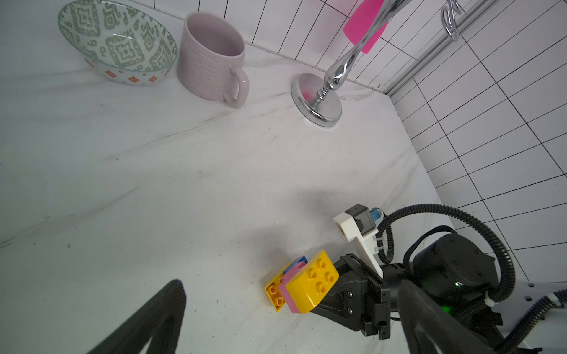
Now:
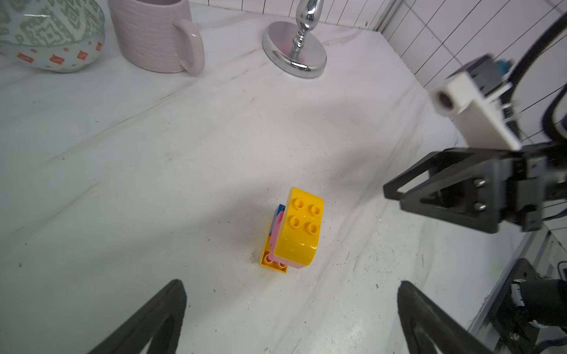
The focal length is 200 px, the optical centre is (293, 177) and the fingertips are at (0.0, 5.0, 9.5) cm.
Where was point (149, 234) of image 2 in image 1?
[173, 240]
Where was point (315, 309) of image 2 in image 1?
[295, 335]
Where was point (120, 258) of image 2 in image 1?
[146, 256]
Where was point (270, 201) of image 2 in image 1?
[275, 231]
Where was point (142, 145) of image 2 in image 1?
[180, 160]
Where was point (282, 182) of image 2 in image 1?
[287, 215]
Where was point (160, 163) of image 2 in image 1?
[191, 179]
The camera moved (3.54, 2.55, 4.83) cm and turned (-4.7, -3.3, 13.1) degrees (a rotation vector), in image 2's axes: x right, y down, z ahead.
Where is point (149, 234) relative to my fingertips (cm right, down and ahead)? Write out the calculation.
Match in image 1: (173, 240)
Lens distortion: small
With the camera's turn undone = (173, 240) rotated by (4.7, 3.3, -13.1) degrees = (205, 244)
Shift in x = 205 - 149 = 56 px
Pixels from centre = 205 - 293 = -88 px
Depth = (focal length * move right - pixels from centre * move ahead) / shift = (200 * 3.54 - (-88) * 4.83) / 56 = (708 - (-425.04)) / 56 = 1133.04 / 56 = 20.2 cm
Right of the camera ~ -14.6 cm
Down from the camera ~ 5.4 cm
From the fingertips = (right, down, depth) - fingertips = (-14.6, 5.4, 20.2) - (0.0, 5.0, 9.5) = (-14.6, 0.4, 10.7) cm
Between the fingers? no
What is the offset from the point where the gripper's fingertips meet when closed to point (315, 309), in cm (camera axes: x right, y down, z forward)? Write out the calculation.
Match in image 1: (295, 335)
Lens distortion: small, but non-square pixels can throw off triangulation
Estimated depth ~ 23.4 cm
Right of the camera ~ 2.5 cm
Down from the camera ~ 14.4 cm
From the fingertips = (right, down, depth) - fingertips = (2.5, 14.4, 23.4) - (0.0, 5.0, 9.5) = (2.5, 9.4, 13.9) cm
Between the fingers? no
